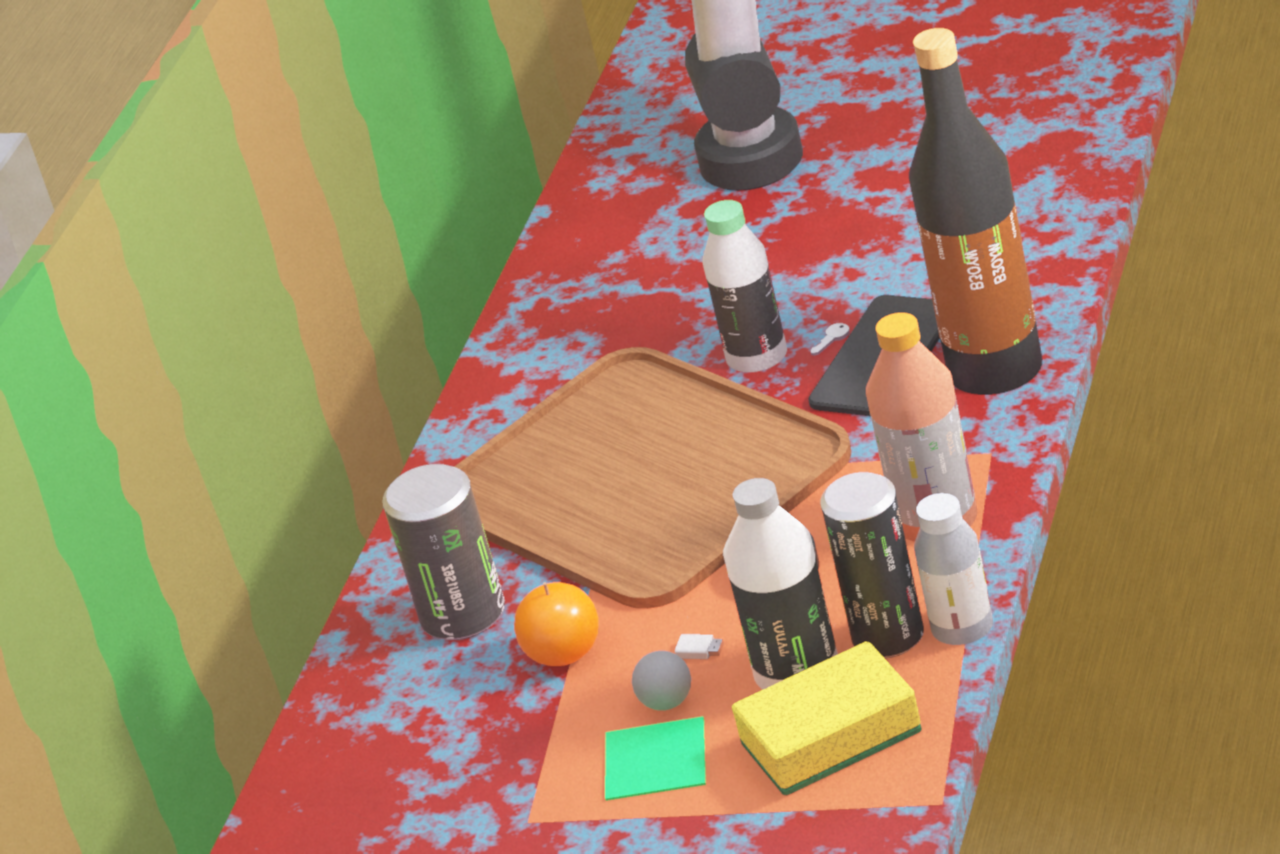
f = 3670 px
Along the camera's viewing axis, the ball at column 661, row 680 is 2.61 m out.
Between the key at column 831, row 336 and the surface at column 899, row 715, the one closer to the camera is the surface at column 899, row 715.
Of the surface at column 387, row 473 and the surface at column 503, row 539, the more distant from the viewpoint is the surface at column 387, row 473.
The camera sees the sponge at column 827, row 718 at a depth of 2.53 m.
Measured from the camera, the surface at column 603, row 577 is 2.77 m away.
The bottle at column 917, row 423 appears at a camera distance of 2.66 m.
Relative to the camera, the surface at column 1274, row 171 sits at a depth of 4.39 m.
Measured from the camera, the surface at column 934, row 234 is 2.78 m away.
